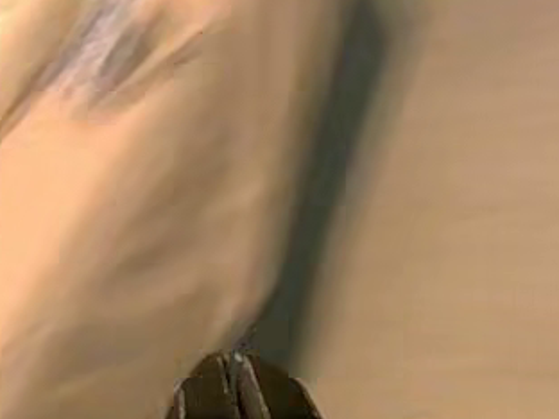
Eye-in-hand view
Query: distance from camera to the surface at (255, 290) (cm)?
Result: Maybe 82.9 cm.
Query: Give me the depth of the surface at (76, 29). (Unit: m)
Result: Roughly 0.869 m.
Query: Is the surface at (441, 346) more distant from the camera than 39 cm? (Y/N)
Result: Y
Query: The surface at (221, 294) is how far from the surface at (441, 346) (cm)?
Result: approx 29.3 cm
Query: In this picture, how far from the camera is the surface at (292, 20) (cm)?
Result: I'd say 92.8 cm.
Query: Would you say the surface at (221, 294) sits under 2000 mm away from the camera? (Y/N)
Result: Y
